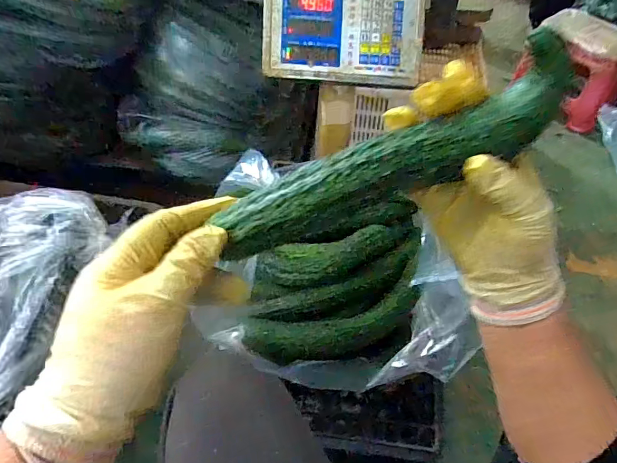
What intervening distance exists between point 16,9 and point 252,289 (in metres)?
0.71

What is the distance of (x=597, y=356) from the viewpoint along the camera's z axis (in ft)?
3.18

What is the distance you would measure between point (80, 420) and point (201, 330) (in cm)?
25.4

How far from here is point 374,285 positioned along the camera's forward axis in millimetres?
530

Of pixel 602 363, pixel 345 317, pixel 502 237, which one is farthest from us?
pixel 602 363

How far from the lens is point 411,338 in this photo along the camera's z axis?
1.640ft

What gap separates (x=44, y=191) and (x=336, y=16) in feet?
1.77

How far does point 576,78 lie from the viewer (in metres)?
1.35

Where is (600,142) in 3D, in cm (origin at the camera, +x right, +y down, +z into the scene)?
(100.1, -30.6, 133.8)

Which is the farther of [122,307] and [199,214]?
[199,214]

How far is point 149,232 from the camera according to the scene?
9.88 inches

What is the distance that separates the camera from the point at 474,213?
10.90 inches

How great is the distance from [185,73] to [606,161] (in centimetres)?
129.4

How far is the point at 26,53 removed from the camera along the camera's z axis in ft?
2.83

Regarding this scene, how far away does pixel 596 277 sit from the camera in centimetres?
100.2

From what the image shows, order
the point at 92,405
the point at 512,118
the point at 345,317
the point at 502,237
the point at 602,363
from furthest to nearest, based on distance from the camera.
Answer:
1. the point at 602,363
2. the point at 345,317
3. the point at 502,237
4. the point at 512,118
5. the point at 92,405

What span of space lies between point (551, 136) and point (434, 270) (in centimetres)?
125.5

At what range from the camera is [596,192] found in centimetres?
132.3

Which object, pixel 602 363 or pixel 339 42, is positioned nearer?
pixel 339 42

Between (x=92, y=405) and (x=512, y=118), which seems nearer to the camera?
(x=92, y=405)

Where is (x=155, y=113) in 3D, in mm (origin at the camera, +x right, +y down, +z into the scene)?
(-322, -252, 913)

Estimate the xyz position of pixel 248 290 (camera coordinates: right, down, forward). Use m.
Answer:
(-0.072, 0.072, 0.516)

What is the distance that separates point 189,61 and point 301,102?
236 millimetres
